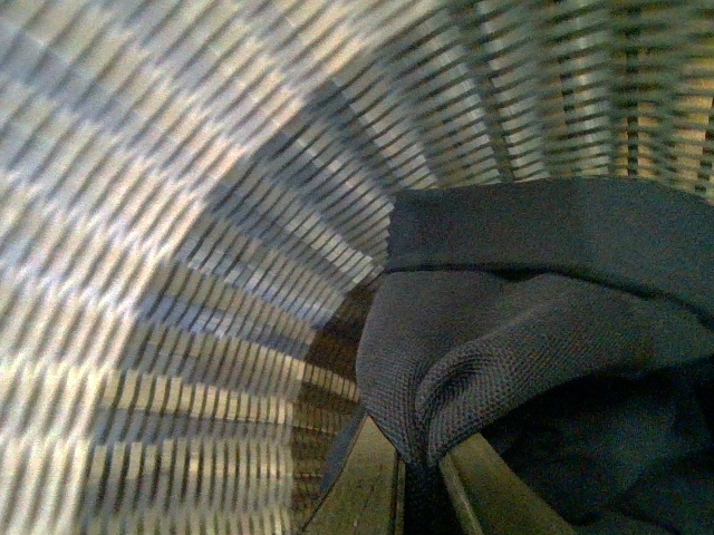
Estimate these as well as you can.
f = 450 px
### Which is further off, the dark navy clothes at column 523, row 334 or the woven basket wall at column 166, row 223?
the woven basket wall

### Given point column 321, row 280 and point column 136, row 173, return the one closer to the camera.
point column 136, row 173

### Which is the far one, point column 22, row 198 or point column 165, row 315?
point column 165, row 315

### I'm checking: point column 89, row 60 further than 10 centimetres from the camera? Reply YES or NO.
YES

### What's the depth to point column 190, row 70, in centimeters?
17 centimetres

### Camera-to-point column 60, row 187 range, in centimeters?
17 centimetres

